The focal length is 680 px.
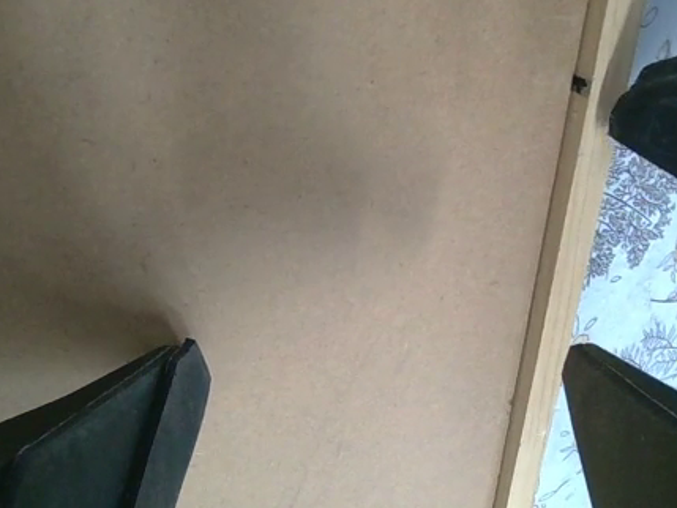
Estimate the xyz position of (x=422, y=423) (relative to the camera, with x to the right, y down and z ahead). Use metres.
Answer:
(0.027, 0.054, 0.213)

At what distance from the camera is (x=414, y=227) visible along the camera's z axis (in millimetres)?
175

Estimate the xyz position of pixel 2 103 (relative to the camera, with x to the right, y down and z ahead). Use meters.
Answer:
(-0.055, -0.025, 0.115)

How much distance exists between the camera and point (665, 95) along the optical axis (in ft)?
0.540

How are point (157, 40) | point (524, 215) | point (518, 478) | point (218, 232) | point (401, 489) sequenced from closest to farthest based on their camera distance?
point (157, 40), point (218, 232), point (524, 215), point (401, 489), point (518, 478)

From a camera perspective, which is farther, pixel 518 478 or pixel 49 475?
pixel 518 478

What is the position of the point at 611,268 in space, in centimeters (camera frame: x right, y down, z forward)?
(10.2, 0.6, 24.5)

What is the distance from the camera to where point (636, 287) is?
10.19 inches

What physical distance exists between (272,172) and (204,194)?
15mm

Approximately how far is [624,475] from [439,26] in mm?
101

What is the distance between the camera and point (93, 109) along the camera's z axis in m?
0.123

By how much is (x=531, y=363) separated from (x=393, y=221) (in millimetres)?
89

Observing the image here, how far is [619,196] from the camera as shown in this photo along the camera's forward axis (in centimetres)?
22.8

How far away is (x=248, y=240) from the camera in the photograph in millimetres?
151

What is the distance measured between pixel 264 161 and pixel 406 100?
37mm

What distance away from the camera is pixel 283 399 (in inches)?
7.00

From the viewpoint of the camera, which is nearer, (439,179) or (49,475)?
(49,475)

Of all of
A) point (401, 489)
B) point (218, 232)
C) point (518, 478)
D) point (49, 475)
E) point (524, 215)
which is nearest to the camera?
point (49, 475)

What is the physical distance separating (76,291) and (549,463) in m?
0.221

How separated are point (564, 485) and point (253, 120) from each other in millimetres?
240

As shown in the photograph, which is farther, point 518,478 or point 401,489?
point 518,478

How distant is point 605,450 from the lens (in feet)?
0.388

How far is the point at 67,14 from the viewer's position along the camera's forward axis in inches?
4.50
